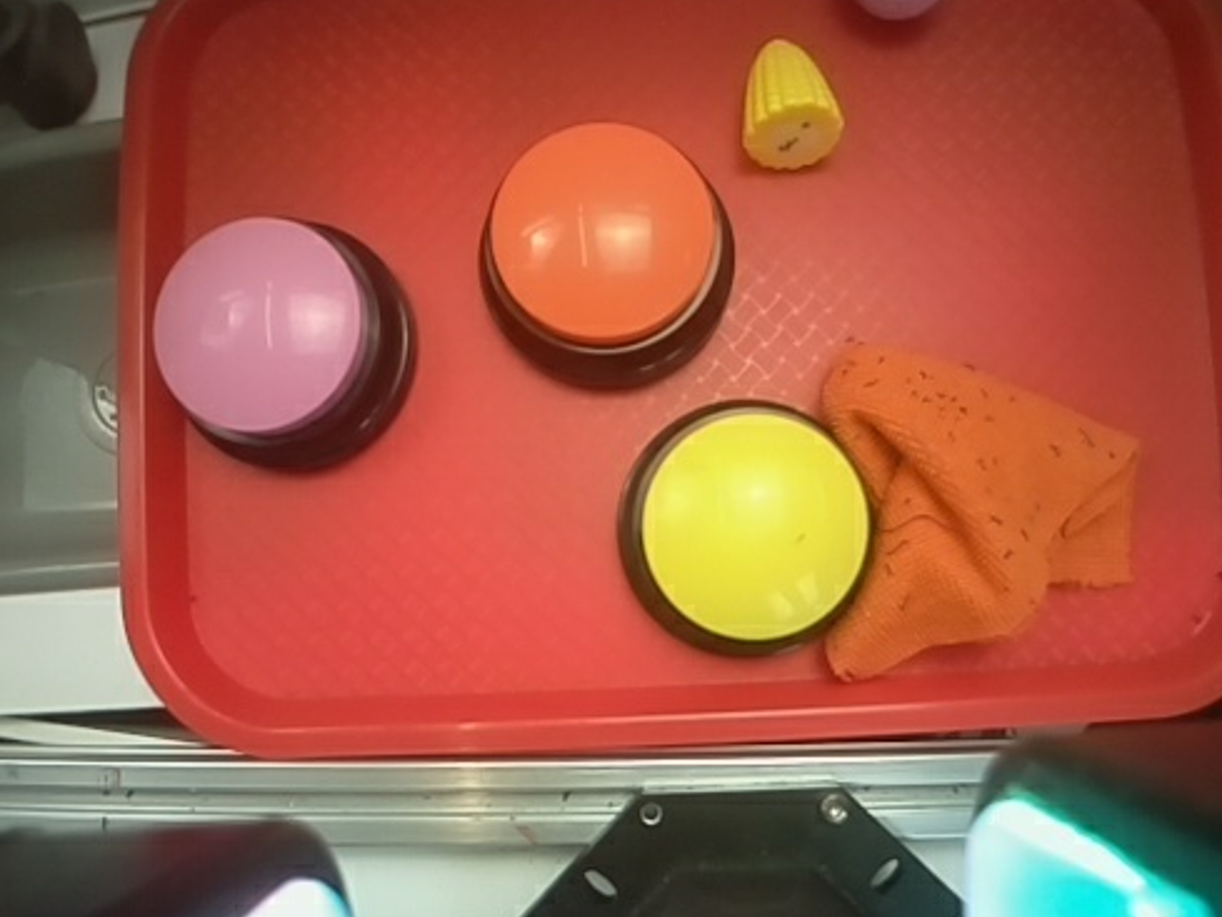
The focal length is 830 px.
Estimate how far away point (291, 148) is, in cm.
28.9
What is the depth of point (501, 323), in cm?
28.1
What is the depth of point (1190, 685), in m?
0.281
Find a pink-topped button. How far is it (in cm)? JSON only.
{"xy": [268, 328], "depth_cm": 26.0}
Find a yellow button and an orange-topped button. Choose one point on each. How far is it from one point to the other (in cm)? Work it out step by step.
Yellow button: pixel (753, 528), depth ≈ 25.7 cm
Orange-topped button: pixel (608, 231), depth ≈ 25.9 cm
Gap across the image ≈ 10.5 cm
Depth gap = 25.9 − 25.7 = 0.2 cm
Distance = √(gap across the image² + depth gap²) = √(10.5² + 0.2²) = 10.5 cm
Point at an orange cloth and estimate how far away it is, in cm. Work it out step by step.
Pixel: (978, 500)
Opposite edges: (978, 373), (983, 643)
Size in the image = √((983 − 978)² + (643 − 373)²) = 270 px
Physical size ≈ 8.8 cm
Distance from the camera = focal length × physical size / size in the image = 830 × 8.8 / 270 = 27.1 cm
